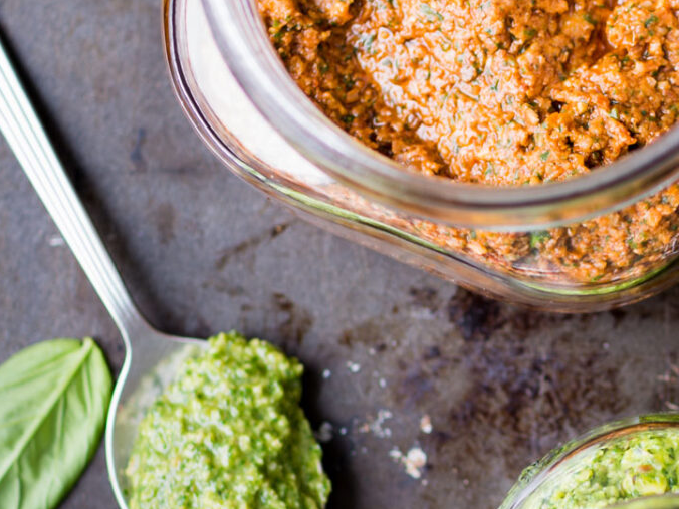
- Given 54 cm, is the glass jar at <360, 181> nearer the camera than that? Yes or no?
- yes
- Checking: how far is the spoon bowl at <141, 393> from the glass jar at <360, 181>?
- 10.6 cm
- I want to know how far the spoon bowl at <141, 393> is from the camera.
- 34.0 cm
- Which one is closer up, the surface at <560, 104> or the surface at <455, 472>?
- the surface at <560, 104>
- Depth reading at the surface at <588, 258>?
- 28.5 cm
